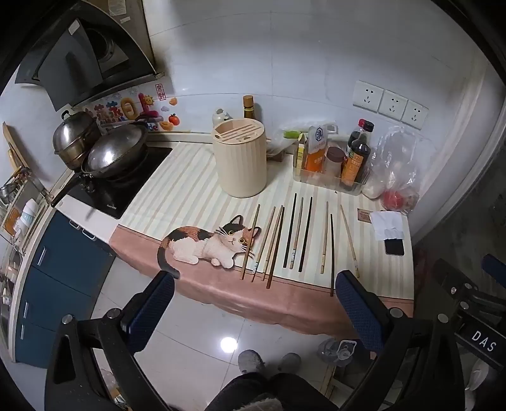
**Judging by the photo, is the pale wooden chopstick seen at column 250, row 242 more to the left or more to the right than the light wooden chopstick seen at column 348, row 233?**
Left

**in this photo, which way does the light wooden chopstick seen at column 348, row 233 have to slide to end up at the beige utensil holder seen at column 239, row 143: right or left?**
Left

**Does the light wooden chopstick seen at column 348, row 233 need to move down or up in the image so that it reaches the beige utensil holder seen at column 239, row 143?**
Up

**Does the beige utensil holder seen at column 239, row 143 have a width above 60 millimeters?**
Yes

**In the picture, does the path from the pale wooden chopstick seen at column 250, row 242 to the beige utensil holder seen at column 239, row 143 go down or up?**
Up

